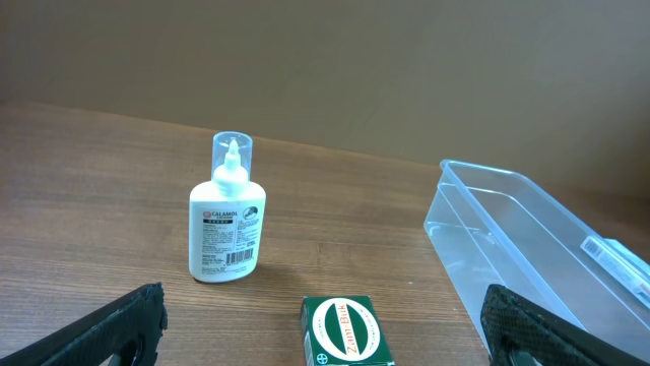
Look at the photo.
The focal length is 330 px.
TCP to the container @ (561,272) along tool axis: 22.5cm
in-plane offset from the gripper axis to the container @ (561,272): Right: 27.4cm / down: 18.8cm
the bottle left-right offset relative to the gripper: Left: 7.8cm
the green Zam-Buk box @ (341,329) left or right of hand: Right
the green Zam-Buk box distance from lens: 26.3cm
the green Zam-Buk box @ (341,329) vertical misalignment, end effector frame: Down: 14.8cm
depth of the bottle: 26.2cm
